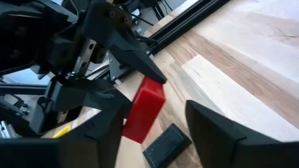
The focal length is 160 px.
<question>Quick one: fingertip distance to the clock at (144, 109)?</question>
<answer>1.1cm</answer>
